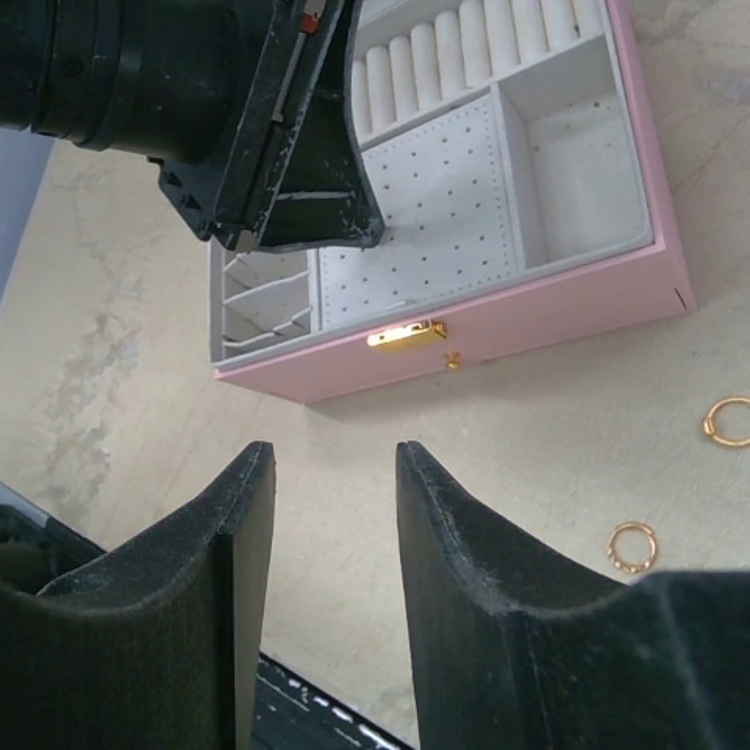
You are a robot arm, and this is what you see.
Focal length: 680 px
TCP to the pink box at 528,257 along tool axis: 0.14m.
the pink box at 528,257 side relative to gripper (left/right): Right.
